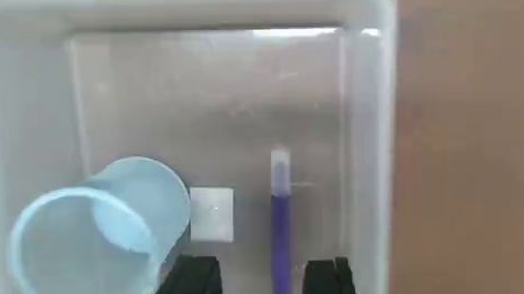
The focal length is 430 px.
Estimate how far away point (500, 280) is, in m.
0.370
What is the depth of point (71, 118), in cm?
33.6
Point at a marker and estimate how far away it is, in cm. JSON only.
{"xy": [280, 227], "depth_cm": 35.3}
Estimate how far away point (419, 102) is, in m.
0.342
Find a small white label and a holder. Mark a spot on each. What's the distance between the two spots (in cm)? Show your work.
Small white label: at (212, 213), depth ≈ 35.5 cm
Holder: at (90, 246), depth ≈ 34.7 cm
Offset across the image ≈ 10.2 cm
Depth offset = 35.5 - 34.7 = 0.8 cm
Total distance = sqrt(offset across the image^2 + depth offset^2) = sqrt(10.2^2 + 0.8^2) = 10.2 cm
